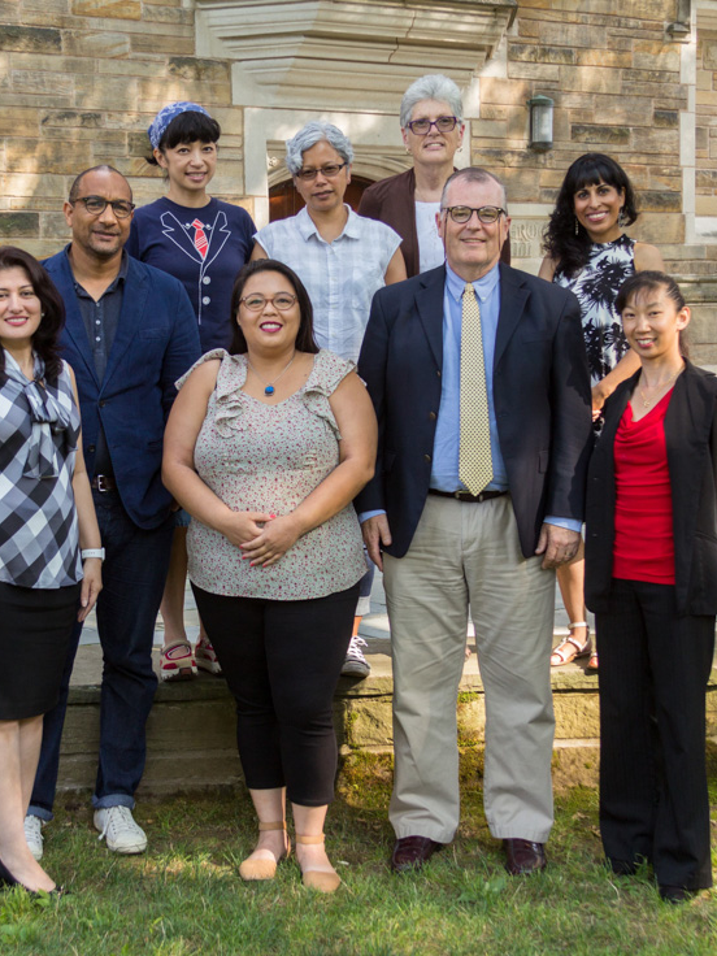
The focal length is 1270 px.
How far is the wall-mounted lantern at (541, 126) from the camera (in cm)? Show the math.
Edge pixels: (541, 95), (541, 151)
Real span ≈ 36.6 cm
Span in the image = 151 - 95 = 56 px
Depth = focal length × real span / span in the image = 1270 × 36.6 / 56 = 830.0 cm
